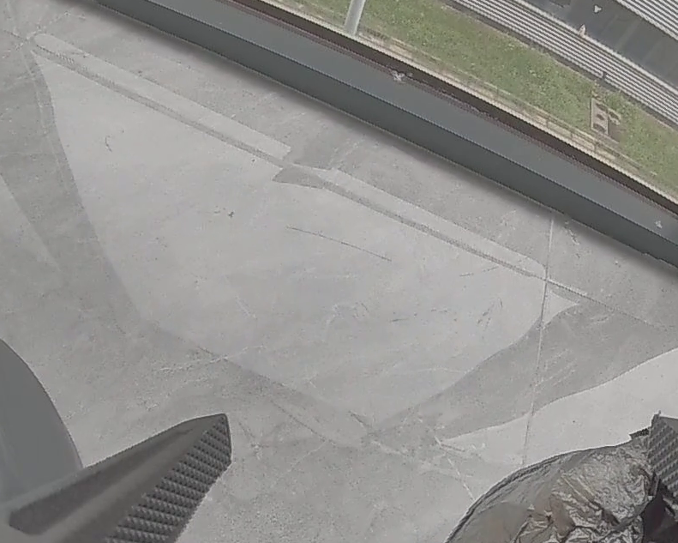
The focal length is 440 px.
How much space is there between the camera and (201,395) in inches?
15.55

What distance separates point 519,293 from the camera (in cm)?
50.4

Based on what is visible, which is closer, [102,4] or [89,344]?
[89,344]

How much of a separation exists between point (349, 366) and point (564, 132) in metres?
0.439

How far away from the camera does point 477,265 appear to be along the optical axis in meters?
0.513

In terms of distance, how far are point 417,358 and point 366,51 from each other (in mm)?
412

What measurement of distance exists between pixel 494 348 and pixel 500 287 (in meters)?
0.079

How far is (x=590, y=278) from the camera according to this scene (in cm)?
53.7

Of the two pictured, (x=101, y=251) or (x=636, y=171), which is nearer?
(x=101, y=251)

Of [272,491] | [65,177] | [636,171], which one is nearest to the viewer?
[272,491]

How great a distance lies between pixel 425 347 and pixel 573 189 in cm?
30.9

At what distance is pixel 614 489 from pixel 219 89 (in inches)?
23.02

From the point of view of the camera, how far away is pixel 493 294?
1.633 feet

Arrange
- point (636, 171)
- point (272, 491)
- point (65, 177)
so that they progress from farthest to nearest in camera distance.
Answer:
point (636, 171) → point (65, 177) → point (272, 491)

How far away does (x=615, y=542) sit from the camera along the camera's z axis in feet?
0.547

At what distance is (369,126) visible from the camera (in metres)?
0.578

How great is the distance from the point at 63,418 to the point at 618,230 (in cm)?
69.4

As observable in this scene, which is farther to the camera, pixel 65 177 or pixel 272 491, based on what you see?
pixel 65 177

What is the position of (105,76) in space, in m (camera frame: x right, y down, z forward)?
(-0.315, -0.239, 0.527)

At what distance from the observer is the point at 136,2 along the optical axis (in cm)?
55.2

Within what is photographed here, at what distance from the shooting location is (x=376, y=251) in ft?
1.623

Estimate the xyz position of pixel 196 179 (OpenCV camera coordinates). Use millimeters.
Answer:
(-160, -98, 490)

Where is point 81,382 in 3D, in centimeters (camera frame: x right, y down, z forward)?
(-22.7, 10.0, 37.6)
